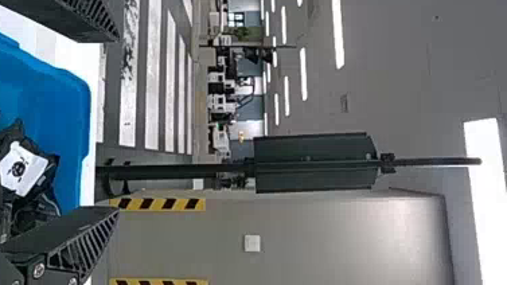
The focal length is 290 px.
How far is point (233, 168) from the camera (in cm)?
167.3
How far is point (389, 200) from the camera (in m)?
2.307
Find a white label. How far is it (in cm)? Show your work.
Position in the image: (23, 167)
Opposite edges: (2, 159), (37, 180)
Span in pixels = √((37 − 2)² + (180 − 159)²) = 41 px
Actual span ≈ 5.6 cm
Distance from the camera = focal length × actual span / span in pixels = 290 × 5.6 / 41 = 39.6 cm
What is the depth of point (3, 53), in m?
0.315
